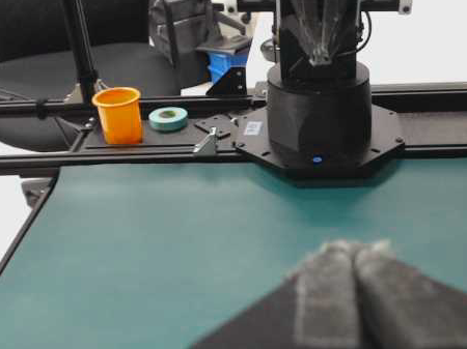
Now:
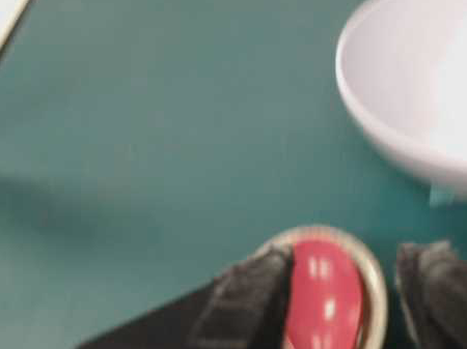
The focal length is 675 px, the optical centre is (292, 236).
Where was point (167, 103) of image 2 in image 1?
out of view
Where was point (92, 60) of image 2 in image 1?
out of view
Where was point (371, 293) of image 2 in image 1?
out of view
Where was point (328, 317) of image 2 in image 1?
out of view
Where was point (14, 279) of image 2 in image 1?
out of view
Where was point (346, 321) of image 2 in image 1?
out of view
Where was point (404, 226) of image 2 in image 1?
out of view
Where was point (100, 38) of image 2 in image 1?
[38, 335]
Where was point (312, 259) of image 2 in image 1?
out of view
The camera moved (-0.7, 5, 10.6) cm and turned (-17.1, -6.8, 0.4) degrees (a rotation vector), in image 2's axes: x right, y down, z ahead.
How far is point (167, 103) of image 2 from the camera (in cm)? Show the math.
Match in image 1: out of view, so can't triangulate
Depth by eye ≈ 41.6 cm
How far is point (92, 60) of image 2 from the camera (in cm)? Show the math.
Match in image 1: out of view, so can't triangulate
Depth by eye ≈ 45.2 cm
